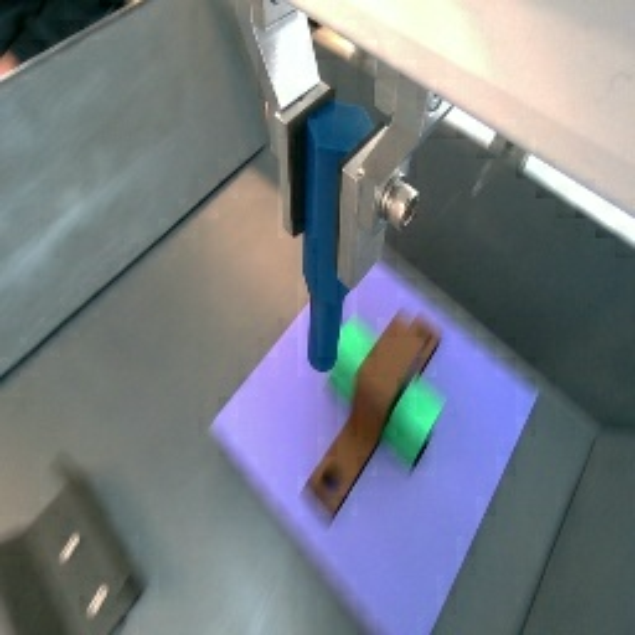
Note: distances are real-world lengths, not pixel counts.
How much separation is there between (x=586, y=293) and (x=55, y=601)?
55.6cm

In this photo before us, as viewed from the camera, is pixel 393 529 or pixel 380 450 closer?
pixel 393 529

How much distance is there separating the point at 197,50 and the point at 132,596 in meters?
0.525

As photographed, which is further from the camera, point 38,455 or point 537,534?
point 38,455

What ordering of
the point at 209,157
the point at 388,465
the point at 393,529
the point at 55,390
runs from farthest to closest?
the point at 209,157 → the point at 55,390 → the point at 388,465 → the point at 393,529

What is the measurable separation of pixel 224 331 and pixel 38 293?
0.228 meters

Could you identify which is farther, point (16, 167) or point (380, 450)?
point (16, 167)

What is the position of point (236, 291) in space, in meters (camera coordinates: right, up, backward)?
(-0.095, 0.025, -0.504)

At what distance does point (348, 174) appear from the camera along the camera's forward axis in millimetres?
110

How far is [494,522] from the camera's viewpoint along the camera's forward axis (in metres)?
0.384

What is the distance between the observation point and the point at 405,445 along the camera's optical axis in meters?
0.338

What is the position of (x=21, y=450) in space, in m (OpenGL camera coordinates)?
(-0.314, -0.109, -0.416)

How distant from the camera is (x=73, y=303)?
486mm

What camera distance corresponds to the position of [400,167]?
0.108m

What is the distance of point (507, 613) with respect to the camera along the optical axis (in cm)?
35.0

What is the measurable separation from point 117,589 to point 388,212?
34.2 cm

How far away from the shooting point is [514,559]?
1.212 ft

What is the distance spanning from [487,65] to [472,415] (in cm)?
35.0

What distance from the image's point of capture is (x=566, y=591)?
1.108 feet

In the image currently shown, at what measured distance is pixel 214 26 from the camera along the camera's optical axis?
56.9 cm

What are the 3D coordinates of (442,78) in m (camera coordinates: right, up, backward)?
(0.024, 0.033, -0.070)

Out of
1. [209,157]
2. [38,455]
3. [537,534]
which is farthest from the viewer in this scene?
[209,157]

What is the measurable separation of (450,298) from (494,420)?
0.154m
